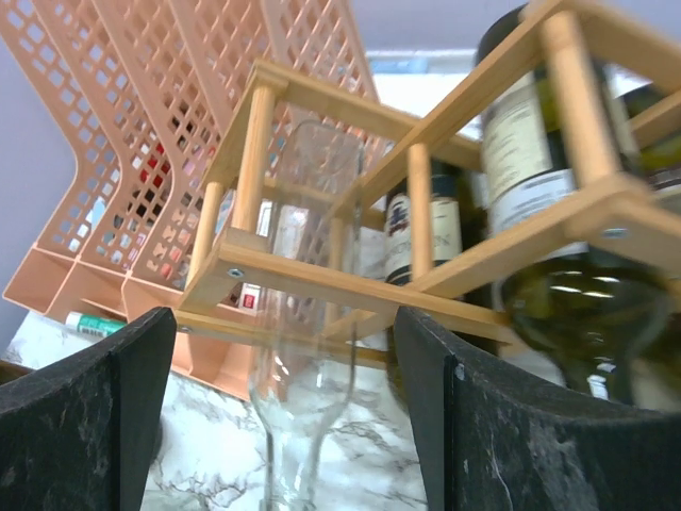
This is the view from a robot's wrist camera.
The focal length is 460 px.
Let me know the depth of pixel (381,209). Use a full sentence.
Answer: In camera coordinates, pixel (381,209) has a depth of 14.7 inches.
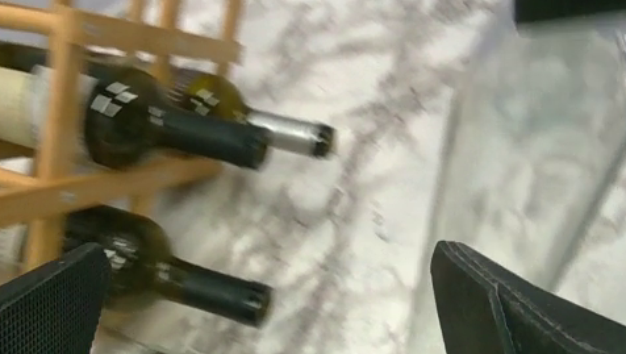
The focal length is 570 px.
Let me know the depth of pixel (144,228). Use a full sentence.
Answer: In camera coordinates, pixel (144,228) has a depth of 15.9 inches.
